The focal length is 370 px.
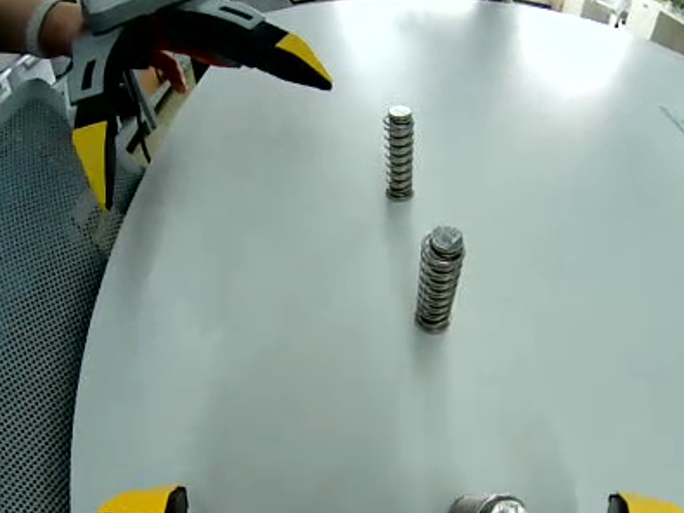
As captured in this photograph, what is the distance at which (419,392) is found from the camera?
0.150 metres

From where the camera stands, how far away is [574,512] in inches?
4.09

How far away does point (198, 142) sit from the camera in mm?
303

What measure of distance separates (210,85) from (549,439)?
46.1cm

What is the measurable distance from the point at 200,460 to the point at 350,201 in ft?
0.550

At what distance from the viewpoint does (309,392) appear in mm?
157

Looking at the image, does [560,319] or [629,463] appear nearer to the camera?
[629,463]

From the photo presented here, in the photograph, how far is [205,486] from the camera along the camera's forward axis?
13.4 cm

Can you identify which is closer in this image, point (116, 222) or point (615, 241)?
point (615, 241)

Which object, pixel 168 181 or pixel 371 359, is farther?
pixel 168 181

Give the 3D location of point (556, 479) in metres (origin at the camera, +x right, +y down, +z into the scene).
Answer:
(0.091, 0.093, 0.115)

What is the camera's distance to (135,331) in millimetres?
190

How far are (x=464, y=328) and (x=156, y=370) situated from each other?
0.162 meters

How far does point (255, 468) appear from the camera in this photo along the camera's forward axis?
13.7 centimetres

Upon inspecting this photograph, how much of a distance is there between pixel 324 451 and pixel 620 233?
8.81 inches

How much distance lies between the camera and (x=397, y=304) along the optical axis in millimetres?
179

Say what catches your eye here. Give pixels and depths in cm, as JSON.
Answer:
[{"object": "spring", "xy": [440, 283], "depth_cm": 13.7}]

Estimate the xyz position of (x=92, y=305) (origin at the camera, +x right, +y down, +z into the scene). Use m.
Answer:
(-0.198, 0.029, 0.239)
